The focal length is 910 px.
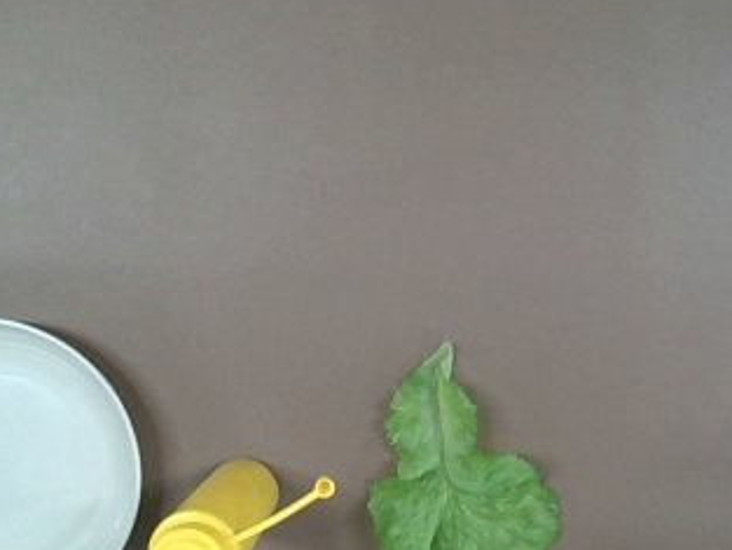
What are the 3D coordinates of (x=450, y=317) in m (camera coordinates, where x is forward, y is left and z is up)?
(0.587, -0.055, -0.028)

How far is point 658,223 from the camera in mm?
579

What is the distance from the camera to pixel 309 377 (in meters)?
0.592

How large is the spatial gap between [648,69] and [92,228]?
37.0 cm

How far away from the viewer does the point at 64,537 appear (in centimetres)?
59.2

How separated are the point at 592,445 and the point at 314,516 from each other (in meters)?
0.190

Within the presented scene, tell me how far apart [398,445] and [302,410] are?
0.067m

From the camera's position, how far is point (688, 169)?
578 millimetres

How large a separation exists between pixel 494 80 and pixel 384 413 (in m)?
0.224

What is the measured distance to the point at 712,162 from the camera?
0.577m

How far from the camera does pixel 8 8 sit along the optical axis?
0.596 m

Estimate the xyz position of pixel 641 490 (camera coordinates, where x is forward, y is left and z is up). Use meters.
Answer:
(0.583, -0.183, -0.143)

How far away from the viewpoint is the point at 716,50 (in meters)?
0.576

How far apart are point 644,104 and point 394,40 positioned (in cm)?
16.4

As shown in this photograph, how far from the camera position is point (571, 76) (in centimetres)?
58.1

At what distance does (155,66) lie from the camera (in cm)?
59.3

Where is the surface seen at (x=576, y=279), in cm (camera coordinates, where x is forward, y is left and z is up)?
(58.3, -13.7, -0.4)
